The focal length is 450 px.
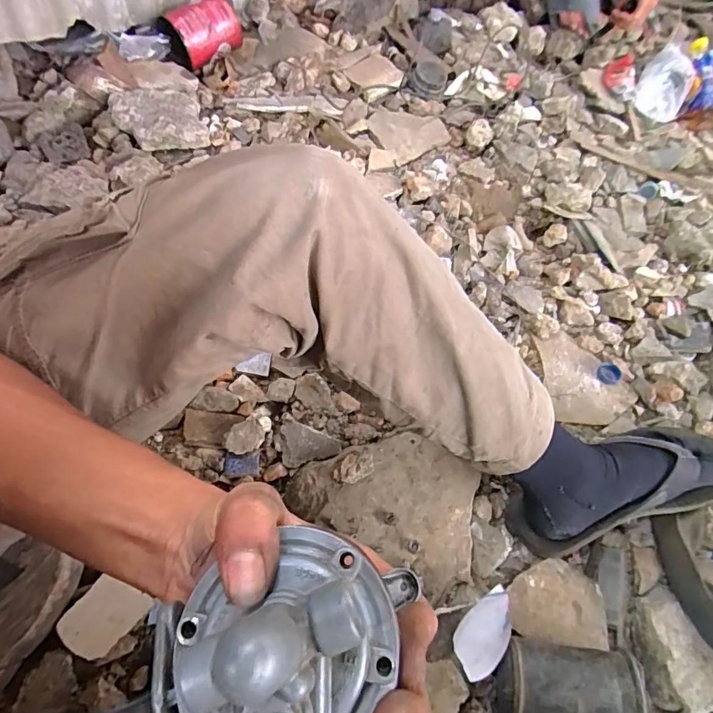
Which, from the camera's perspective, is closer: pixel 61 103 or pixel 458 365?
pixel 458 365

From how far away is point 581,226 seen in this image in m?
0.719

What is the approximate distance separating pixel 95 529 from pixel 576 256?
71.9 centimetres

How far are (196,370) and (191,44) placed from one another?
76.9 centimetres

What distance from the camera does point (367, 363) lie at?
335 millimetres

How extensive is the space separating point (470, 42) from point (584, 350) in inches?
26.14

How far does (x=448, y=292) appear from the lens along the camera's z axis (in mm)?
341

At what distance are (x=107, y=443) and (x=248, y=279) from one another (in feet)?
0.401

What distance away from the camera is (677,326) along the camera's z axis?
0.664 meters

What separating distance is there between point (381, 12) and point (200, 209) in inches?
34.65

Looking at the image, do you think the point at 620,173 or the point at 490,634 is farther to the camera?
the point at 620,173

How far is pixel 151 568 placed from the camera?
226mm

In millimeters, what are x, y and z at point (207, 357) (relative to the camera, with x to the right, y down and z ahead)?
(-95, 1, 288)

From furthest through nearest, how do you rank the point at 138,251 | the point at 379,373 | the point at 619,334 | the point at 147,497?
1. the point at 619,334
2. the point at 379,373
3. the point at 138,251
4. the point at 147,497

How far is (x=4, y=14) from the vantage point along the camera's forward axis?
2.261 feet

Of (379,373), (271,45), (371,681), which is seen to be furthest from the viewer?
(271,45)

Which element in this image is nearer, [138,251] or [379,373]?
[138,251]

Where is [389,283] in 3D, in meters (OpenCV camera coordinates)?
(0.023, -0.049, 0.305)

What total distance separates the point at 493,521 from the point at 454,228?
448 mm

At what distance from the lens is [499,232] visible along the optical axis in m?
0.719

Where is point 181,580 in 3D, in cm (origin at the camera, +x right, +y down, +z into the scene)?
(-8.3, 10.6, 21.3)

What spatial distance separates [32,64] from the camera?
32.10 inches

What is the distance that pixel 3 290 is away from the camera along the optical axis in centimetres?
29.4
